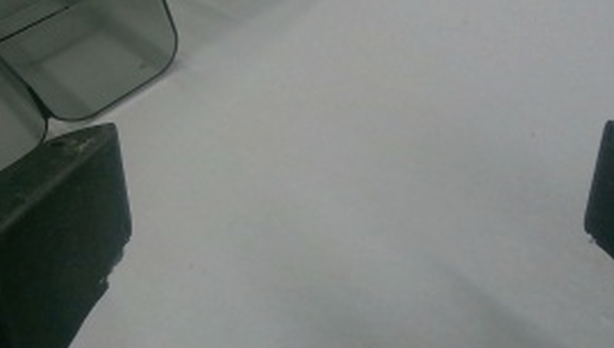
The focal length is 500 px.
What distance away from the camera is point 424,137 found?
0.167 meters

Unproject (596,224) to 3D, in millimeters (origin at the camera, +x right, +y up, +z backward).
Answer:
(50, -9, -84)

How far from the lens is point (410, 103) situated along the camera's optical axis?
0.588 ft

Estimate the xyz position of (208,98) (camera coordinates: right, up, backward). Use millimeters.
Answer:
(-39, 30, -196)

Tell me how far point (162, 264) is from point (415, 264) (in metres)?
0.073

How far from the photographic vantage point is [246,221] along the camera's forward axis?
0.154 metres

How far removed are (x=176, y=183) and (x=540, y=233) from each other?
0.376ft

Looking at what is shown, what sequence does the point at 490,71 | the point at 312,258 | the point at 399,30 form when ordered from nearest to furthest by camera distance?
the point at 312,258, the point at 490,71, the point at 399,30

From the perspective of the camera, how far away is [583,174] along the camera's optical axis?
148 millimetres

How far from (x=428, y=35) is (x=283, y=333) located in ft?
0.450

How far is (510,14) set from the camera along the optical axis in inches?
8.11

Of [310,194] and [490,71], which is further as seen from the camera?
[490,71]

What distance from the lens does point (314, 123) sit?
17.9 centimetres

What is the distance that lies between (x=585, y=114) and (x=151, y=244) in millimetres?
148

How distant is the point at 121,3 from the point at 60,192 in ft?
0.443

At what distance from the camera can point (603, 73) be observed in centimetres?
17.5

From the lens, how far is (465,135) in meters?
0.165

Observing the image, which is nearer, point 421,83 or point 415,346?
point 415,346

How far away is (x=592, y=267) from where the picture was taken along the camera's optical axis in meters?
0.128

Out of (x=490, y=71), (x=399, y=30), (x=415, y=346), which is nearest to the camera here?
(x=415, y=346)

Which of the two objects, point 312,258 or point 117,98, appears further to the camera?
point 117,98

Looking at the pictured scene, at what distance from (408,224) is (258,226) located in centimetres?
4.5

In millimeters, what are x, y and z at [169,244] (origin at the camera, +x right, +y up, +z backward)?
(-42, -21, -153)
